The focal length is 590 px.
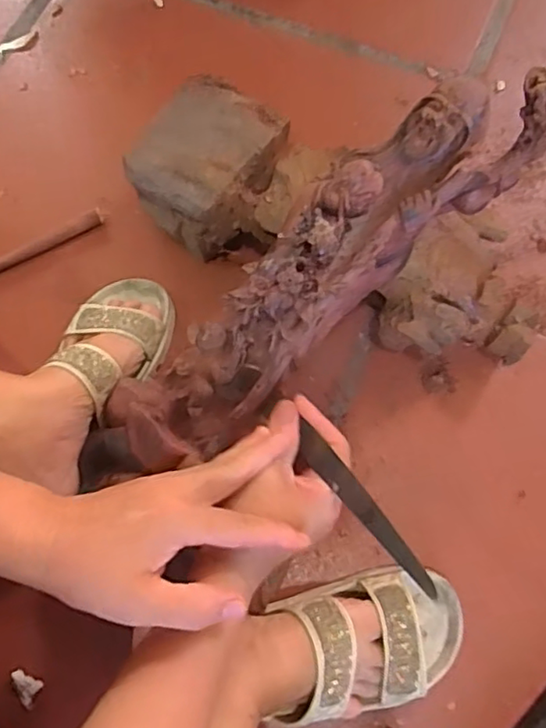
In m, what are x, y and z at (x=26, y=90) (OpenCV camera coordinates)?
(-0.284, -0.316, 0.646)

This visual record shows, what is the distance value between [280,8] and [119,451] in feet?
1.867

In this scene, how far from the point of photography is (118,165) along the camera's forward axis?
61.3 cm

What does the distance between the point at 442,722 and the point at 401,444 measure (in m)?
0.211

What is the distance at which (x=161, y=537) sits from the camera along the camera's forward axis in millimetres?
318

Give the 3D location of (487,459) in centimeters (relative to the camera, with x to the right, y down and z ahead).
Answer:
(18.7, 8.2, 53.8)

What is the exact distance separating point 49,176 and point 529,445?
54.6 centimetres

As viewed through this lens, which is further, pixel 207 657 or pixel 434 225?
pixel 434 225

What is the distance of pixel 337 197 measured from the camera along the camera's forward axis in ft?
1.338

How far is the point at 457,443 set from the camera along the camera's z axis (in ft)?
1.782

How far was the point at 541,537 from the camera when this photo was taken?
1.689ft

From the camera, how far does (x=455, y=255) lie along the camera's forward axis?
0.502m

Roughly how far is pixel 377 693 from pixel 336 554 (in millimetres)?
104

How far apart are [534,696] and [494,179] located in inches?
15.35

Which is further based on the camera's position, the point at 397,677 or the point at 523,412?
the point at 523,412

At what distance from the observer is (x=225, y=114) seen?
20.75 inches

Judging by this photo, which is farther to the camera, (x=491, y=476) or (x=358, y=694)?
(x=491, y=476)

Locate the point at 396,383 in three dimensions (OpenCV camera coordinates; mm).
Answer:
(113, 17, 558)

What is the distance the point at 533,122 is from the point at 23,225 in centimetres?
47.4

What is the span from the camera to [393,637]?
446 mm

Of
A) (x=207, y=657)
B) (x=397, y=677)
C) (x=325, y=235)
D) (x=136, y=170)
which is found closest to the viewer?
(x=207, y=657)

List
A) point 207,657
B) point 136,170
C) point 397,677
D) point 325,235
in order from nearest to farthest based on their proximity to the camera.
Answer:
point 207,657, point 325,235, point 397,677, point 136,170

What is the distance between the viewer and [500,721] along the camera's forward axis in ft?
1.577
